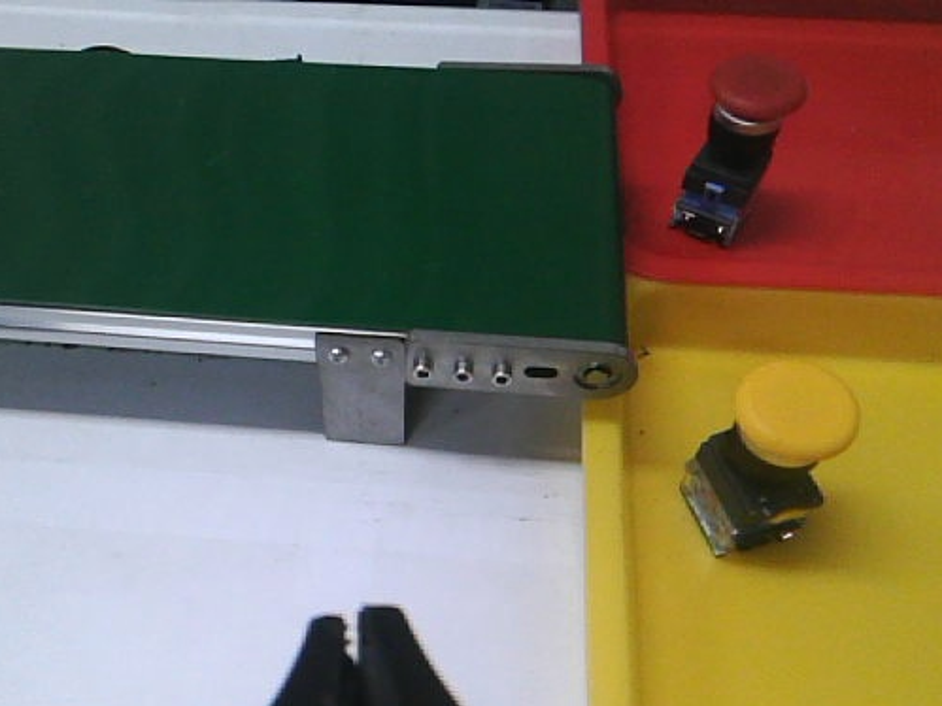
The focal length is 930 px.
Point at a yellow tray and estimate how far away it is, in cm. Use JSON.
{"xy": [774, 684], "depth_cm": 32.4}
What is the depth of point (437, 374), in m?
0.337
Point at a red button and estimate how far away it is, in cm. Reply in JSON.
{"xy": [757, 89], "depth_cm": 38.1}
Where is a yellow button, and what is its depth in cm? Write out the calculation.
Position in the image: (795, 410)
Edges: (797, 363), (797, 467)
Apparent size = 467 - 363 = 104 px
Real size ≈ 3.5 cm
Depth = focal length · real size / apparent size = 930 · 3.5 / 104 = 31.3 cm
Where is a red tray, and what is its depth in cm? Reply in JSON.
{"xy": [854, 208], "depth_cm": 44.8}
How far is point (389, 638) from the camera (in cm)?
10.3
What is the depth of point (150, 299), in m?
0.344
